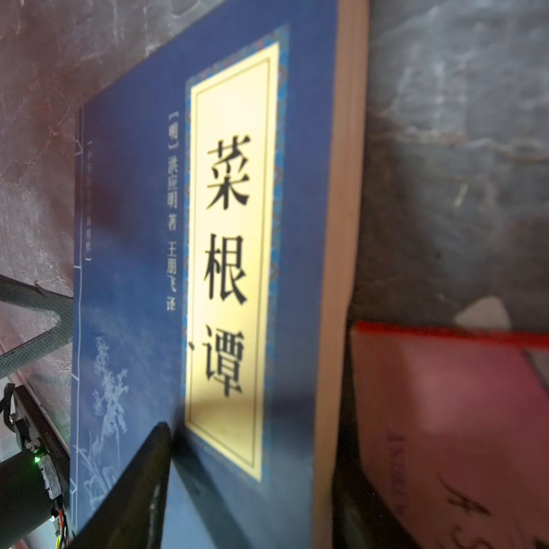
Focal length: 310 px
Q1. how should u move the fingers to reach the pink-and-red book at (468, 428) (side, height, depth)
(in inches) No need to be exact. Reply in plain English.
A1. It's 2 inches right, 1 inch up and 1 inch back.

